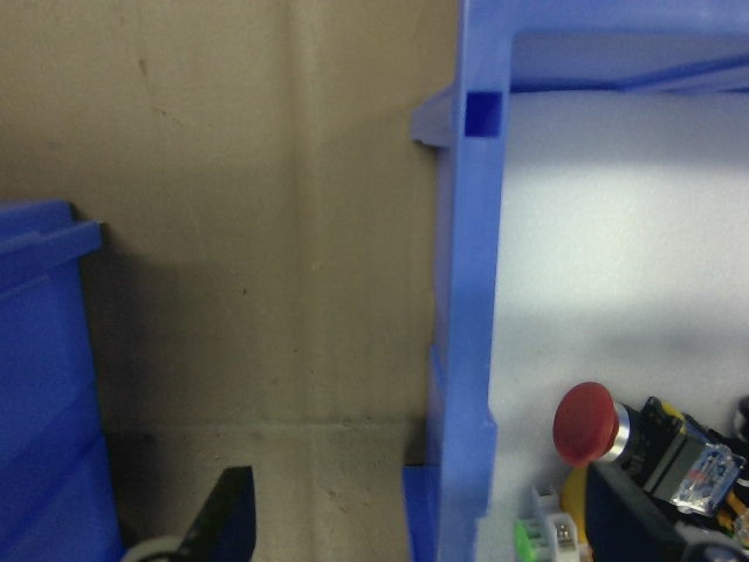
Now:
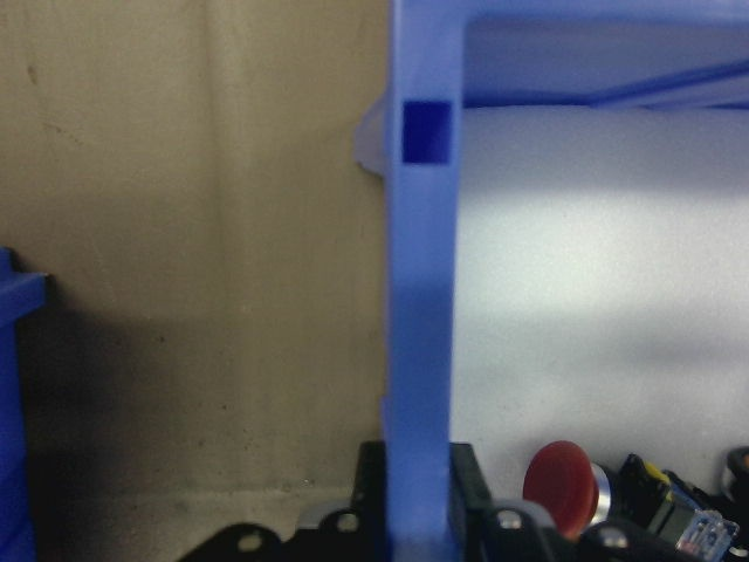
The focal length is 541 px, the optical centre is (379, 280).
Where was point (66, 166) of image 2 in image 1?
[169, 144]
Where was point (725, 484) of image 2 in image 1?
[736, 426]
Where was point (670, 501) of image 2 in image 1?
[682, 434]
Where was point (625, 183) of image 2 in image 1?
[649, 157]
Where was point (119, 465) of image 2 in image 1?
[207, 398]
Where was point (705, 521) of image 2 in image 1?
[714, 454]
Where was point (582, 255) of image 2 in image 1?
[609, 221]
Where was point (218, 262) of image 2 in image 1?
[293, 226]
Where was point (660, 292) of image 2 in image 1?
[679, 254]
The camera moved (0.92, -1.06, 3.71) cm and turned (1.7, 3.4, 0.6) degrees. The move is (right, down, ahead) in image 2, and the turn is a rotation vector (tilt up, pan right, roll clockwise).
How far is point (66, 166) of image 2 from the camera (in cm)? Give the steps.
Match in image 1: (169, 144)
Lens distortion: small
Corrected for the turn = (169, 144) rotated by (-1.7, -3.4, -0.6) degrees = (131, 160)
Disparity in x = 131 - 66 = 65 px
Pixels from centre = 131 - 379 = -248 px
Depth = (focal length * move right - pixels from centre * move ahead) / disparity = (541 * 0.92 - (-248) * 3.71) / 65 = (497.72 - (-920.08)) / 65 = 1417.8 / 65 = 21.8 cm
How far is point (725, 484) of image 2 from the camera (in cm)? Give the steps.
Match in image 1: (736, 426)
Lens distortion: small
Corrected for the turn = (736, 426) rotated by (-1.7, -3.4, -0.6) degrees = (696, 434)
Disparity in y = 434 - 484 = -50 px
Pixels from centre = 434 - 280 = 154 px
Depth = (focal length * move down - pixels from centre * move ahead) / disparity = (541 * (-1.06) - 154 * 3.71) / (-50) = (-573.46 - 571.34) / (-50) = -1144.8 / (-50) = 22.9 cm
